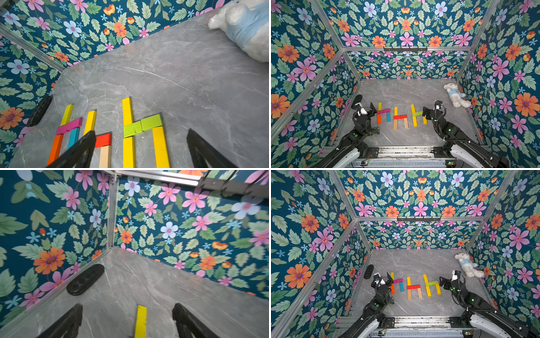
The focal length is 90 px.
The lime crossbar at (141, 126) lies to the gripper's right.
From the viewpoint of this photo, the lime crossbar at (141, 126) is 27.8 cm away.
